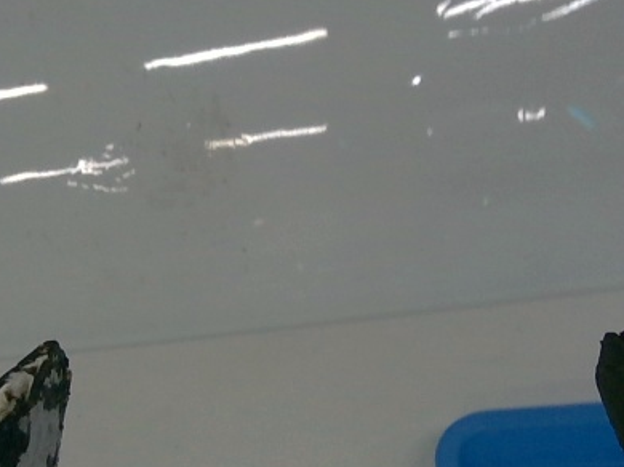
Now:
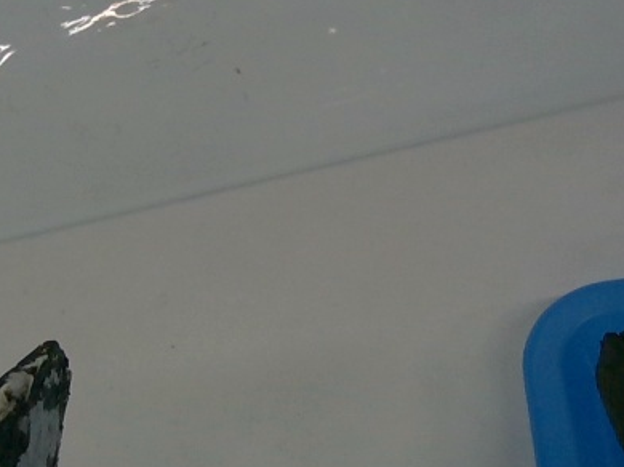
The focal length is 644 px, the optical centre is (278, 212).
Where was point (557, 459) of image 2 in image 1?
out of view
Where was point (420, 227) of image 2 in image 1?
[366, 375]
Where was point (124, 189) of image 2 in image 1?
[134, 326]
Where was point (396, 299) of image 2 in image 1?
[348, 422]
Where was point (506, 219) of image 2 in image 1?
[425, 375]
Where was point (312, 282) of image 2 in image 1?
[287, 407]
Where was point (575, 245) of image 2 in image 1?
[469, 395]
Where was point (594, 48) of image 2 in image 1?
[485, 270]
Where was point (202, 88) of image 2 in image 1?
[214, 258]
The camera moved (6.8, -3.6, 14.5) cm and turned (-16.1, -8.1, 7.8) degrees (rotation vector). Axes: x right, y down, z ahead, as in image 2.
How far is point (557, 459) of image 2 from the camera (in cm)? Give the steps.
Match in image 1: out of view, so can't triangulate
Estimated depth ~ 21.3 cm
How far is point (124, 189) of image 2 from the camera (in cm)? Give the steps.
Match in image 1: (134, 326)
Lens distortion: small
Corrected for the turn = (134, 326) rotated by (16.1, 8.1, -7.8) degrees = (233, 155)
Disparity in x = 233 - 124 = 109 px
Pixels from centre = 233 - 278 = -45 px
Depth = (focal length * move right - pixels from centre * move ahead) / disparity = (644 * 6.8 - (-45) * 14.5) / 109 = (4379.2 - (-652.5)) / 109 = 5031.7 / 109 = 46.2 cm
